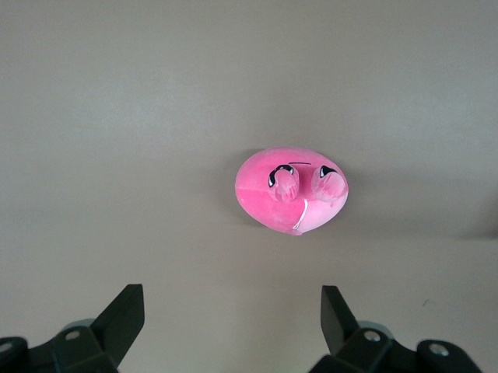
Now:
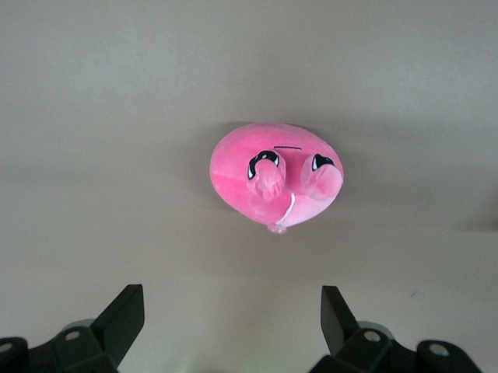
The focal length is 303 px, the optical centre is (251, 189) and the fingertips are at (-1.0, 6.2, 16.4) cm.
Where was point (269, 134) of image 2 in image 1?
[284, 153]
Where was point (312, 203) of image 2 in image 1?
[322, 207]
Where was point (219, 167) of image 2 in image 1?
[243, 183]
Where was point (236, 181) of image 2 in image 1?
[259, 192]
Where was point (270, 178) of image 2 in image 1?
[287, 183]
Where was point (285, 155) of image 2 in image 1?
[297, 167]
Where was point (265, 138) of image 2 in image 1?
[281, 157]
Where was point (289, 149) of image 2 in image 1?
[300, 164]
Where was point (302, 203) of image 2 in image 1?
[314, 207]
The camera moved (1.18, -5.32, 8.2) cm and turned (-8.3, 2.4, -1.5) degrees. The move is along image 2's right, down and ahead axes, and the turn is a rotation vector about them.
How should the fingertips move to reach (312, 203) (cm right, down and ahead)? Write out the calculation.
Match in image 1: (322, 207)
Lens distortion: small
Without the rotation = (322, 207) rotated by (8.3, -2.4, 1.5) degrees = (309, 165)
Parallax in y = 165 - 203 = -38 px
Pixels from centre = 165 - 189 = -24 px
Depth = (focal length · move down - pixels from centre · move ahead) / parallax = (303 · (-5.32) - (-24) · 8.2) / (-38) = (-1611.96 - (-196.8)) / (-38) = -1415.16 / (-38) = 37.2 cm
Right of the camera = (x - centre x) · depth / focal length = (312 - 251) · 37.2 / 303 = 7.5 cm
Down from the camera = (y - centre y) · depth / focal length = (203 - 189) · 37.2 / 303 = 1.7 cm
From the fingertips = (right, down, depth) - fingertips = (7.5, 1.7, 37.2) - (-1.0, 6.2, 16.4) = (8.5, -4.5, 20.8) cm
Would the fingertips close on that exact spot? no
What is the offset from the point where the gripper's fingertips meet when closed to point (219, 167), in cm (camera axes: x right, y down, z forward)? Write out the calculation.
Match in image 1: (243, 183)
Lens distortion: small
Without the rotation = (243, 183) rotated by (8.3, -2.4, 1.5) degrees = (231, 138)
Parallax in y = 138 - 167 = -29 px
Pixels from centre = 138 - 189 = -51 px
Depth = (focal length · move down - pixels from centre · move ahead) / parallax = (303 · (-5.32) - (-51) · 8.2) / (-29) = (-1611.96 - (-418.2)) / (-29) = -1193.76 / (-29) = 41.2 cm
Right of the camera = (x - centre x) · depth / focal length = (219 - 251) · 41.2 / 303 = -4.4 cm
Down from the camera = (y - centre y) · depth / focal length = (167 - 189) · 41.2 / 303 = -3.0 cm
From the fingertips = (right, down, depth) - fingertips = (-4.4, -3.0, 41.2) - (-1.0, 6.2, 16.4) = (-3.4, -9.2, 24.8) cm
Would the fingertips close on that exact spot? no
